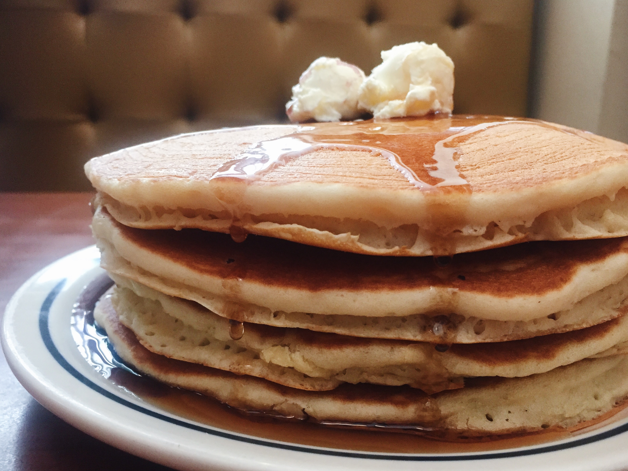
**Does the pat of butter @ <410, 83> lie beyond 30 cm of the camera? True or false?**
False.

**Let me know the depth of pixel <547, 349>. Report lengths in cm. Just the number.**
10.1

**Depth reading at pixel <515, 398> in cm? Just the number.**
10.1

